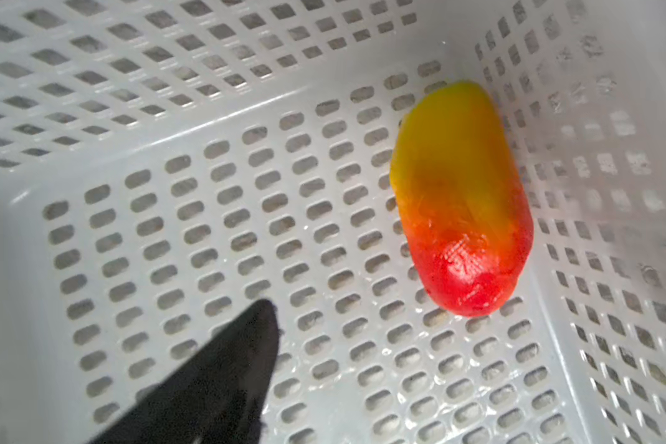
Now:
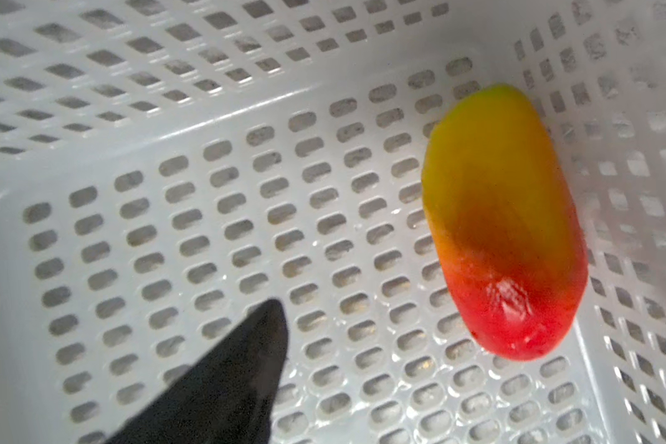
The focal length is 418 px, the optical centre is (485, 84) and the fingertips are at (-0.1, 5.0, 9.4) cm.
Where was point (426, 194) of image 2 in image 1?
[394, 176]
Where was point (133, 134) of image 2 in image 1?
[142, 136]
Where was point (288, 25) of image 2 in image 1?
[278, 35]
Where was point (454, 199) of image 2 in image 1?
[414, 178]
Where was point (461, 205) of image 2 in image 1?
[420, 183]
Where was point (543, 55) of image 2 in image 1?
[496, 54]
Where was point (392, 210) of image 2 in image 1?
[372, 196]
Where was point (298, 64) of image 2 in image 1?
[286, 70]
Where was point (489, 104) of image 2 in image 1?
[446, 97]
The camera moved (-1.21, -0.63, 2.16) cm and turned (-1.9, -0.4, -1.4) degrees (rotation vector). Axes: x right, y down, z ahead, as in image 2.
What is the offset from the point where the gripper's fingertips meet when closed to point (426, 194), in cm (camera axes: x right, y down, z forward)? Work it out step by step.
Same point in image 1: (394, 176)
Lens distortion: small
Without the rotation = (394, 176) rotated by (1.9, 0.4, 1.4) degrees = (396, 159)
Shift in y = 159 − 194 = -35 px
Pixels from centre = 159 − 84 = 75 px
Depth = (focal length × move down − pixels from centre × move ahead) ÷ shift = (418 × (-0.63) − 75 × 2.16) ÷ (-35) = (-263.34 − 162) ÷ (-35) = -425.34 ÷ (-35) = 12.2 cm
Right of the camera ≈ -1.7 cm
Down from the camera ≈ 3.0 cm
From the fingertips = (right, down, depth) − fingertips = (-1.7, 3.0, 12.2) − (-0.1, 5.0, 9.4) = (-1.6, -2.0, 2.8) cm
Between the fingers? no
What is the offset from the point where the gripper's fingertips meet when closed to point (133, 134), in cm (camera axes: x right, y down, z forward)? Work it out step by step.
Same point in image 1: (142, 136)
Lens distortion: small
Without the rotation = (142, 136) rotated by (1.9, 0.4, 1.4) degrees = (147, 113)
Shift in y = 113 − 134 = -21 px
Pixels from centre = 113 − 84 = 29 px
Depth = (focal length × move down − pixels from centre × move ahead) ÷ shift = (418 × (-0.63) − 29 × 2.16) ÷ (-21) = (-263.34 − 62.64) ÷ (-21) = -325.98 ÷ (-21) = 15.5 cm
Right of the camera = (x − centre x) × depth ÷ focal length = (133 − 485) × 15.5 ÷ 418 = -13.1 cm
Down from the camera = (y − centre y) × depth ÷ focal length = (134 − 84) × 15.5 ÷ 418 = 1.9 cm
From the fingertips = (right, down, depth) − fingertips = (-13.1, 1.9, 15.5) − (-0.1, 5.0, 9.4) = (-13.0, -3.1, 6.1) cm
Between the fingers? no
